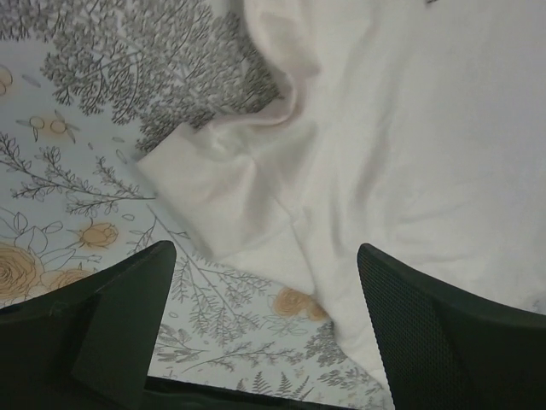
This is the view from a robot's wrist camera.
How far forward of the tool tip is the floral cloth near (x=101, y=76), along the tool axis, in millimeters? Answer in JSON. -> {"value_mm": 74}
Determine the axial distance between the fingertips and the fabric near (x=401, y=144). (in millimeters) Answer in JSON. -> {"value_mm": 130}
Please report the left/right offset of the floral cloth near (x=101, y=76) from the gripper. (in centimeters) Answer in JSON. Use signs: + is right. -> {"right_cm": -8.1}
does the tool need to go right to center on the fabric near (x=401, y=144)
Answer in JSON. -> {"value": true}
